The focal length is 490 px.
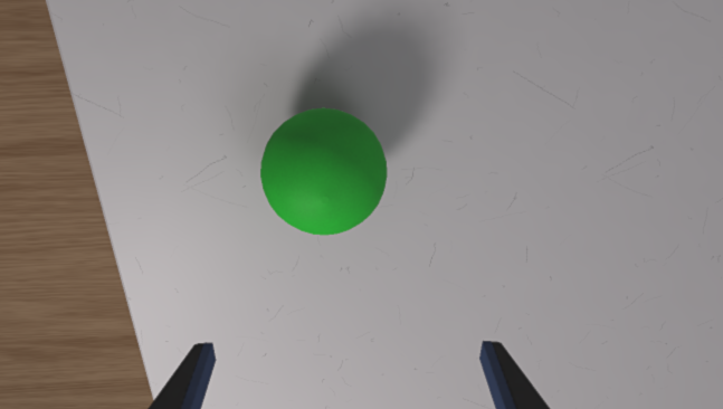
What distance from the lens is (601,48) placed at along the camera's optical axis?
235 millimetres

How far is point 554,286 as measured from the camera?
29.6cm

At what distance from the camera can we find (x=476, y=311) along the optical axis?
0.300 metres

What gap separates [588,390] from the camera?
1.115ft

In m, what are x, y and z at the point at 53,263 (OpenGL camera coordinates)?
(-0.637, -0.122, -0.981)

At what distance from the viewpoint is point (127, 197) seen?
0.249 meters

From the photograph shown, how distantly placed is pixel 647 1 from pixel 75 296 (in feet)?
3.697

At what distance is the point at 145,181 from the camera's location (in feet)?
0.806

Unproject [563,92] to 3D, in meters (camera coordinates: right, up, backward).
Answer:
(0.098, 0.054, -0.243)

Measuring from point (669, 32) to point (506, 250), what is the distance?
13.1 cm

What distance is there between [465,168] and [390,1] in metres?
0.090

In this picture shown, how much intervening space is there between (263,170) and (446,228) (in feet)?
0.373

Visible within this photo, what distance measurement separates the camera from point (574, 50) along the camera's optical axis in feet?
0.768

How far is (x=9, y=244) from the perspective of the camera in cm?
95.4
